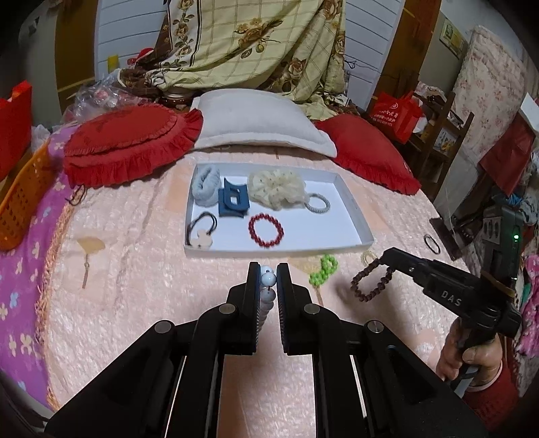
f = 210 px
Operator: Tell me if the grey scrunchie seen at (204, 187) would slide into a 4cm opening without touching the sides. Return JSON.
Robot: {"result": false}
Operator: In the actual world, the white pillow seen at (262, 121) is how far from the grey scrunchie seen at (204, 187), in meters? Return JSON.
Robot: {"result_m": 0.251}
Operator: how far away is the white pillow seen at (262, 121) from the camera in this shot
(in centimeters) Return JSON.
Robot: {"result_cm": 47.7}
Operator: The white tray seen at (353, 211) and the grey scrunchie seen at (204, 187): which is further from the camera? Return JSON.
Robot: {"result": "white tray"}
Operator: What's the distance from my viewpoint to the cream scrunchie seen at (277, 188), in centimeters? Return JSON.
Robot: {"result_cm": 38.1}
